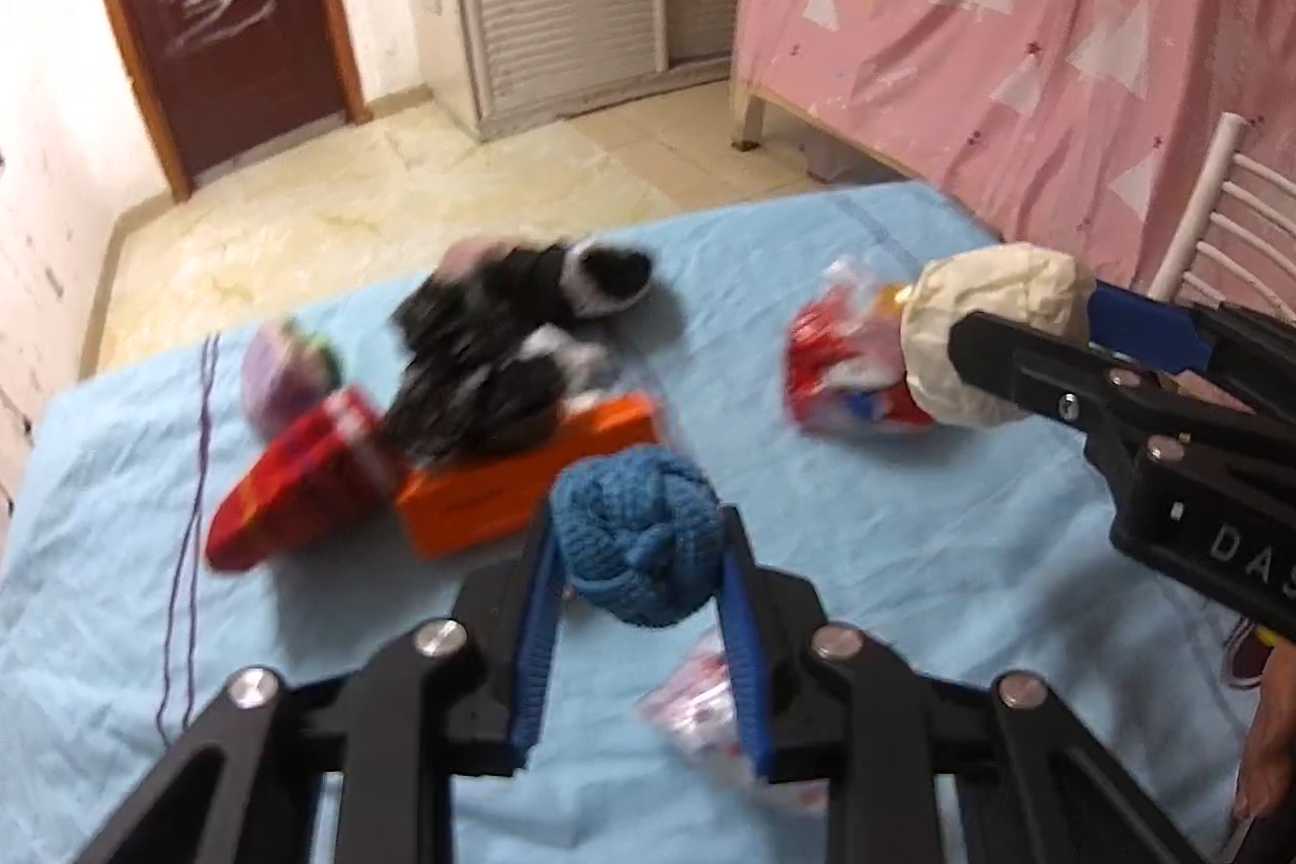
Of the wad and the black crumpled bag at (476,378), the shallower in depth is the wad.
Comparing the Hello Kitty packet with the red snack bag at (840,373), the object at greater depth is the red snack bag.
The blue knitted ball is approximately 2.9 cm in width.
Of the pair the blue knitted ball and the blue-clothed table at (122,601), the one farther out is the blue-clothed table.
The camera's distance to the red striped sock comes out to 17.3 cm.
